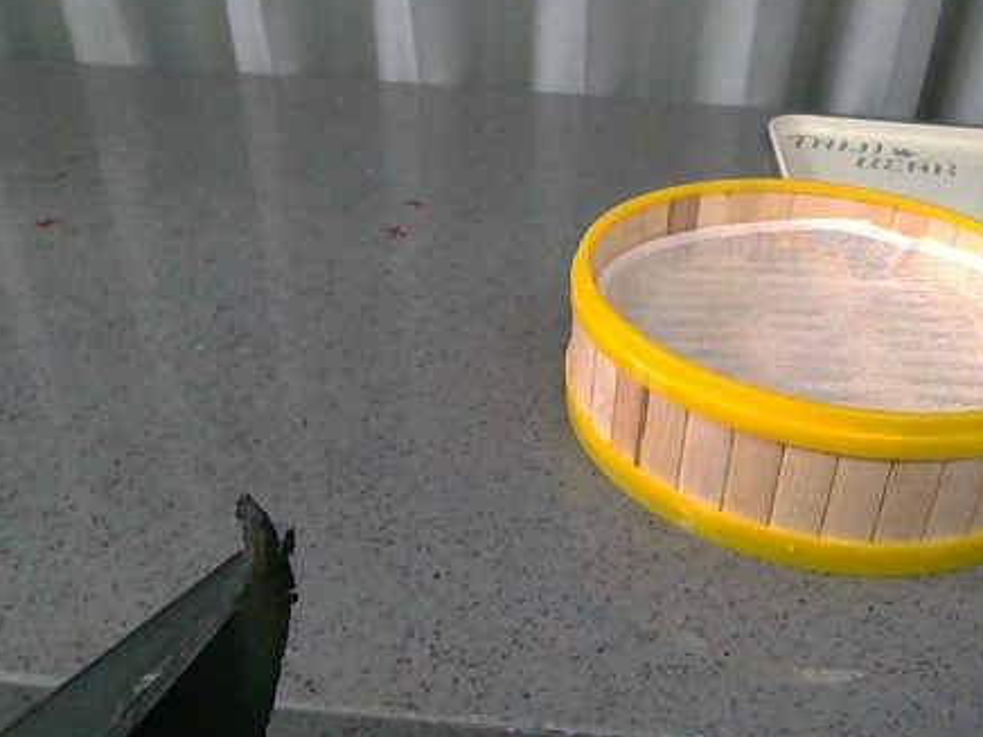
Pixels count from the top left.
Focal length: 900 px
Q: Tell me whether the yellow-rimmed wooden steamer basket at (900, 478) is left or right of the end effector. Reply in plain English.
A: right
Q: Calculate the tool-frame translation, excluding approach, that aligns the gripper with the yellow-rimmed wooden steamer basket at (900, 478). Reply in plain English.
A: It's 9.8 cm to the right and 10.5 cm down in the gripper's frame.
